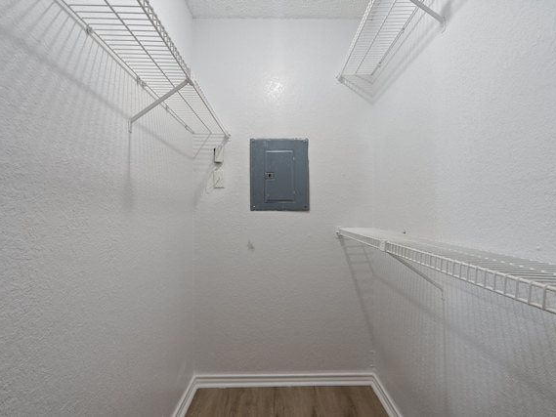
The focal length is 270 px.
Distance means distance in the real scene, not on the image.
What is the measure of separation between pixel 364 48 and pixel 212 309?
1.87 metres

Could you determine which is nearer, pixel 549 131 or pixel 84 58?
pixel 549 131

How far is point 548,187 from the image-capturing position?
66 cm

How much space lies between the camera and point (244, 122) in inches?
71.8

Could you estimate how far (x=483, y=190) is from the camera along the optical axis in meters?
0.86

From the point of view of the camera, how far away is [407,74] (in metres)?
1.35

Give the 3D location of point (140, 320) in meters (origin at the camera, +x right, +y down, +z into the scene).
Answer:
(-0.55, 0.45, 1.09)

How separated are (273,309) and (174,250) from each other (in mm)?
760

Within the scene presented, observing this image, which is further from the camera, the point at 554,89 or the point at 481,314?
the point at 481,314

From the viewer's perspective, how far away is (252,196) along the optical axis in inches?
71.7

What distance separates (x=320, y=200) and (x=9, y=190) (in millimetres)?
1519

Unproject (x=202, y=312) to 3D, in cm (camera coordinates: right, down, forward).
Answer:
(-50, 68, 180)

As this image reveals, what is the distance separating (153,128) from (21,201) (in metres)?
0.74

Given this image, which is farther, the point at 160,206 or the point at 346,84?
the point at 346,84

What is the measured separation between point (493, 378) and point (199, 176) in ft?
5.59

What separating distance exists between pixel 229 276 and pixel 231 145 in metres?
0.87

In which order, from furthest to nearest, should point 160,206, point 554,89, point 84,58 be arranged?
point 160,206, point 84,58, point 554,89

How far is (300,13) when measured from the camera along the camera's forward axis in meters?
1.79

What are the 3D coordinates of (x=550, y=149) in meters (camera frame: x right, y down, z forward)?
(0.65, -0.14, 0.65)

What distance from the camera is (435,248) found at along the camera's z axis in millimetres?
873

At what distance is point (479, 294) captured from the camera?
2.88 ft

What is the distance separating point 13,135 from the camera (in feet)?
1.85

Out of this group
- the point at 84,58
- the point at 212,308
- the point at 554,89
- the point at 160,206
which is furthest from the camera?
the point at 212,308
